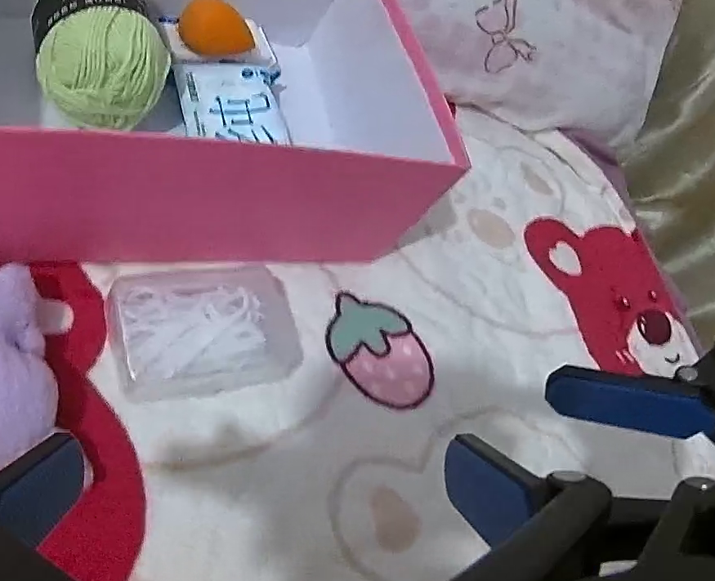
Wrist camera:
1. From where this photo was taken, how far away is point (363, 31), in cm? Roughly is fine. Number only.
40
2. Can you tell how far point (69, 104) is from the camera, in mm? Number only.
303
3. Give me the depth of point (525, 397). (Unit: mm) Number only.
408
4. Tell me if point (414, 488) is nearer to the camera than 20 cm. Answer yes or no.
No.
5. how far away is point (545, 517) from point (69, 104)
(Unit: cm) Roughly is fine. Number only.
32
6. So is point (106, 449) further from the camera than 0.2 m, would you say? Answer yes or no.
Yes.
